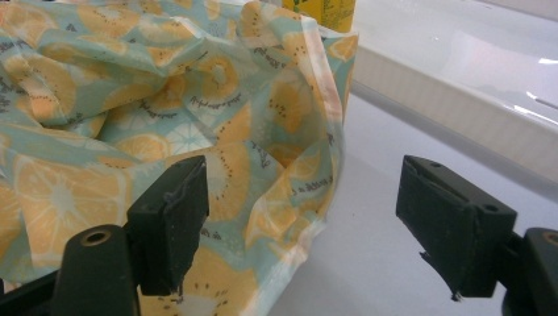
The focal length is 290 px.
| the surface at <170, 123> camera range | 9 inches |
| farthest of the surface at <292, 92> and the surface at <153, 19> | The surface at <153, 19> |
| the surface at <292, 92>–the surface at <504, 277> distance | 5 inches |
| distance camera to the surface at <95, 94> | 8 inches |
